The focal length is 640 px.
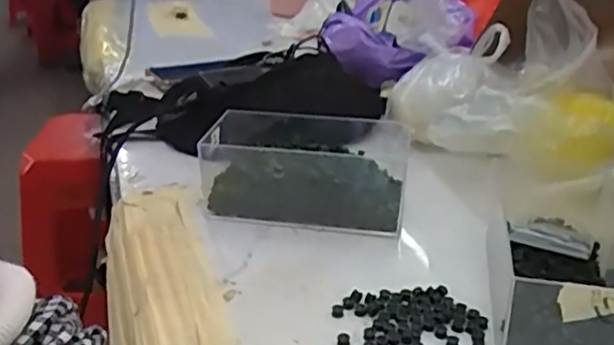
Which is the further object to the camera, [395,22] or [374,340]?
[395,22]

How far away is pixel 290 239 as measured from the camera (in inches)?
21.08

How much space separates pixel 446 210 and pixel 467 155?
6.9 centimetres

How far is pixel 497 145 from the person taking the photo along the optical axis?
0.556m

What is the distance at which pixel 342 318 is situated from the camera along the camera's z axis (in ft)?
1.465

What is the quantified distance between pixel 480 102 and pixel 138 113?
0.429 m

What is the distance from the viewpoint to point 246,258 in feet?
1.677

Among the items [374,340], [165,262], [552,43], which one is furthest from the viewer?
[552,43]

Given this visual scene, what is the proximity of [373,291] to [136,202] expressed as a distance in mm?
254

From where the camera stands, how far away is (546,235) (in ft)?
1.621

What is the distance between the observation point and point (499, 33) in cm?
66.0

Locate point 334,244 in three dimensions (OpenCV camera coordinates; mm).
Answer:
(23, 59, 531)

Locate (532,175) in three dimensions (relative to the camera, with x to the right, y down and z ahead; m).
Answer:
(0.193, 0.003, 0.551)

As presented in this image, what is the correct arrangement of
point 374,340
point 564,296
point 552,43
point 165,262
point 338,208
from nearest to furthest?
point 564,296
point 374,340
point 165,262
point 338,208
point 552,43

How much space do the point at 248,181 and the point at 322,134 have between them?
0.104 m

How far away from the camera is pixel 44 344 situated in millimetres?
316

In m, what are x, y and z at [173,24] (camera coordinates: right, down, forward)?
(-0.273, -0.304, 1.320)

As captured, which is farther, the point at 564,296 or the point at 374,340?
the point at 374,340

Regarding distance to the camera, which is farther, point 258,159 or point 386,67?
point 386,67

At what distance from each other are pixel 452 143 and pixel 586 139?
15.1cm

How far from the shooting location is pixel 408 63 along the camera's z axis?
0.837 meters

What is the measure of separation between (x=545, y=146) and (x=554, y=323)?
0.155 metres

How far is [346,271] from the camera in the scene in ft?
1.590
